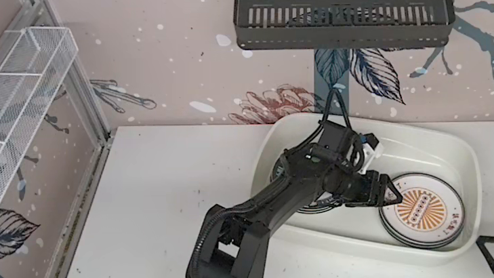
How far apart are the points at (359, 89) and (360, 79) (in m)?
0.03
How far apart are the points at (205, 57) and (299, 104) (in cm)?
25.5
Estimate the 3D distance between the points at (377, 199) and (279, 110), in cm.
42.0
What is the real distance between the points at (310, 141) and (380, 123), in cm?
28.9
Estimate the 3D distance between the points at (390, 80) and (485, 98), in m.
0.24
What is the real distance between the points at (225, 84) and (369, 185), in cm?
46.6
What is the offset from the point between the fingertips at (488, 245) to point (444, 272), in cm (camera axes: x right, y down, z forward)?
-2.8, 7.9, 16.7
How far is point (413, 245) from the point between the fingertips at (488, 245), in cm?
20.2
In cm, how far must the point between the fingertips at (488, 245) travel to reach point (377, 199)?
22.1
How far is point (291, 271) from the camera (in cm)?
98.7
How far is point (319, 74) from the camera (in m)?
1.17
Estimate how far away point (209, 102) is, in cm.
122.3
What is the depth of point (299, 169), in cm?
81.0
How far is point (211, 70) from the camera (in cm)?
115.0
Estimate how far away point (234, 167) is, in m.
1.17
